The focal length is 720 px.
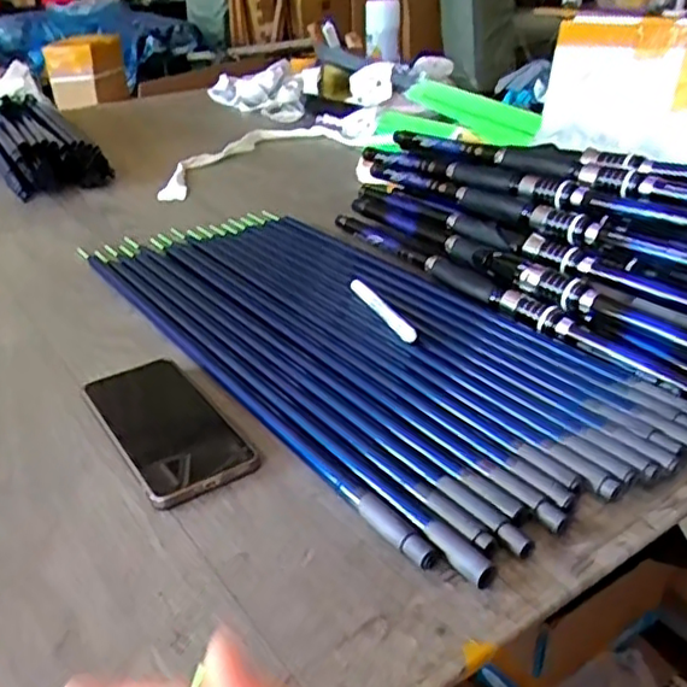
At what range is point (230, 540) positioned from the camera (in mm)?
429

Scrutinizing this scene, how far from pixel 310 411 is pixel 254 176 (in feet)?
2.136

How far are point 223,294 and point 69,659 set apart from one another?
405mm

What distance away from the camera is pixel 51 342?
2.134ft

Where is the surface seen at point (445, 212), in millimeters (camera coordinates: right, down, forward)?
(113, -145, 797)

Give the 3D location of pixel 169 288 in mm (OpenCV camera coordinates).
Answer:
(-176, -56, 730)

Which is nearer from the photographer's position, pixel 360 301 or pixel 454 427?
pixel 454 427

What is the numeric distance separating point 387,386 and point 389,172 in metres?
0.408

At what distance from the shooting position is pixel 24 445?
52.2 centimetres

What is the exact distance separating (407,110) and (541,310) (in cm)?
81.4

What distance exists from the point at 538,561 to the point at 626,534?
0.195 feet

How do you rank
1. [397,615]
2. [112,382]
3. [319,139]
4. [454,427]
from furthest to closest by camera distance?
[319,139] > [112,382] > [454,427] > [397,615]

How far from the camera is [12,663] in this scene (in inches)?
14.20

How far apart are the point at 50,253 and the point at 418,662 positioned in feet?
2.210

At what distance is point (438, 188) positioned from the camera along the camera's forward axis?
815 mm

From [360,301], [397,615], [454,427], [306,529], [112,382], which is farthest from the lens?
[360,301]

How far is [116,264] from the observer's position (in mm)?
797

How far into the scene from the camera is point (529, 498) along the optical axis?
432 mm

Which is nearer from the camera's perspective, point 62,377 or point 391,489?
point 391,489

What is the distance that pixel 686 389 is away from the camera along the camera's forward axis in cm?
51.9

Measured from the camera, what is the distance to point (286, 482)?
18.48 inches

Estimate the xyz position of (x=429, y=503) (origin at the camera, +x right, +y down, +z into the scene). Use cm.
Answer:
(5.2, 9.6, 43.3)

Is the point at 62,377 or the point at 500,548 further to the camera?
the point at 62,377
